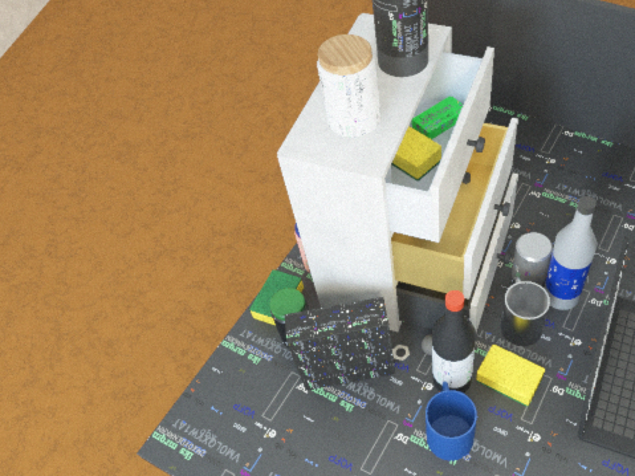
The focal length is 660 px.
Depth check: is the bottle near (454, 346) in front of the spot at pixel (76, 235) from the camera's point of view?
Yes.

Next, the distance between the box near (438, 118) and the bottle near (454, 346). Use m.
0.43

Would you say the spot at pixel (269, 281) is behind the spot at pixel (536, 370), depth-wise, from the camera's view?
Yes.

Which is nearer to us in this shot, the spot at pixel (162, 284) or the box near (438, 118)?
box near (438, 118)

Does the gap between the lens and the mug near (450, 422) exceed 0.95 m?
Yes.

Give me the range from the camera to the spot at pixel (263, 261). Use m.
2.58

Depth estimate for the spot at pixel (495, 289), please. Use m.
1.38

